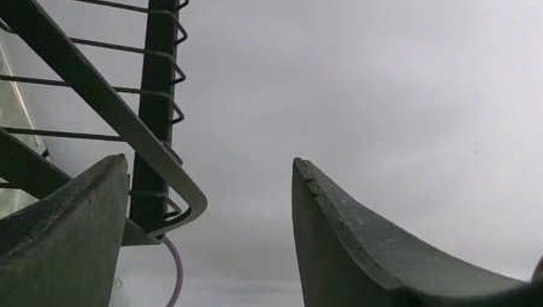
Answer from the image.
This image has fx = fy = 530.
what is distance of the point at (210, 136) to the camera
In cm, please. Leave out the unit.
60.3
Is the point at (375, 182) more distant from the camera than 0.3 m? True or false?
true
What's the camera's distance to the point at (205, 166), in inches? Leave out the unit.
24.6
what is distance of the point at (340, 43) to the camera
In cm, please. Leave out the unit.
54.0
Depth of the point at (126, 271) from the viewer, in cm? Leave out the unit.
71.2
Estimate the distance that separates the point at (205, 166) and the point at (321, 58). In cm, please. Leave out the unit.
19.0
